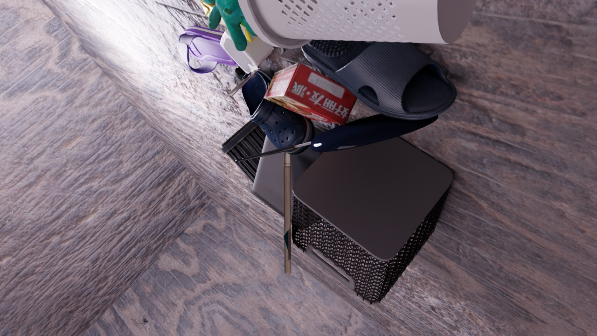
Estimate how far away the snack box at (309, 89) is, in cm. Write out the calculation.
Edge pixels: (272, 77), (350, 112)
True size across the line of sight ≈ 15.5 cm
Size in pixels = √((350 − 272)² + (112 − 77)²) = 85 px
Focal length ≈ 430 px
Depth = focal length × true size / size in pixels = 430 × 15.5 / 85 = 78.4 cm
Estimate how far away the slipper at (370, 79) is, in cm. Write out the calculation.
Edge pixels: (302, 47), (456, 96)
True size across the line of sight ≈ 23.1 cm
Size in pixels = √((456 − 302)² + (96 − 47)²) = 162 px
Depth = focal length × true size / size in pixels = 430 × 23.1 / 162 = 61.3 cm
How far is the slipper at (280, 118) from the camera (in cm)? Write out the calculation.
Edge pixels: (251, 76), (310, 141)
True size across the line of sight ≈ 19.4 cm
Size in pixels = √((310 − 251)² + (141 − 76)²) = 88 px
Depth = focal length × true size / size in pixels = 430 × 19.4 / 88 = 94.8 cm
